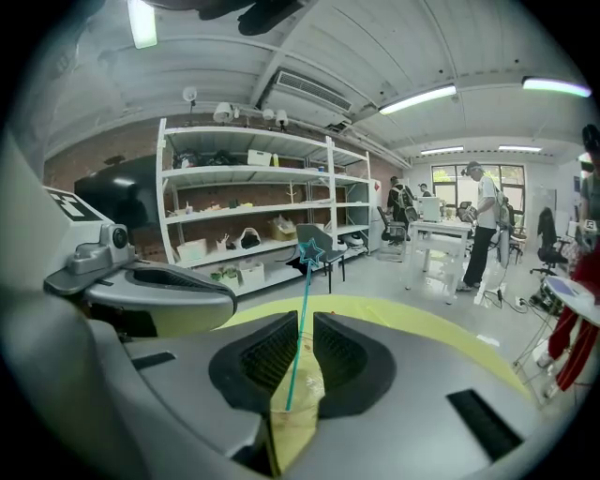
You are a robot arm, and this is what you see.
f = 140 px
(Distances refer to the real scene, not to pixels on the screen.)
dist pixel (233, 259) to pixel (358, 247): 222.2cm.
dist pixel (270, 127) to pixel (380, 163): 356.7cm.
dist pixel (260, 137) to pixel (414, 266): 310.7cm.
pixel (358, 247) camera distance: 268.1cm.
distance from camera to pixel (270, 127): 197.9cm.
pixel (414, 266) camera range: 212.6cm.
